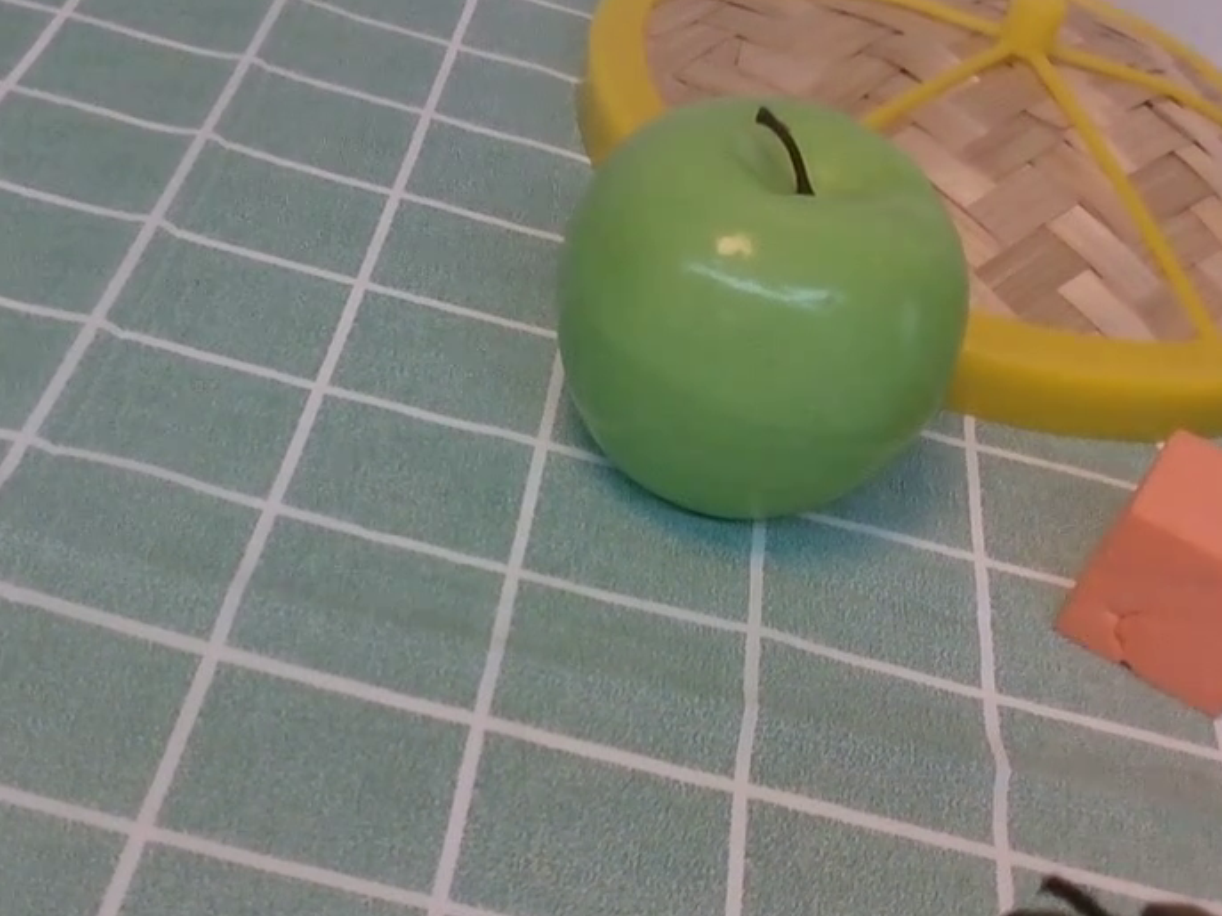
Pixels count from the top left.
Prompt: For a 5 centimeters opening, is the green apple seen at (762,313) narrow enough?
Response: No

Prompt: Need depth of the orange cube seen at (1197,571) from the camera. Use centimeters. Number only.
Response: 31

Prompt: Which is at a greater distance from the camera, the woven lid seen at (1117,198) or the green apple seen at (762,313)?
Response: woven lid

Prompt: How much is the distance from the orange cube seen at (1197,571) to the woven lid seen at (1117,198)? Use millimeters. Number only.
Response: 140

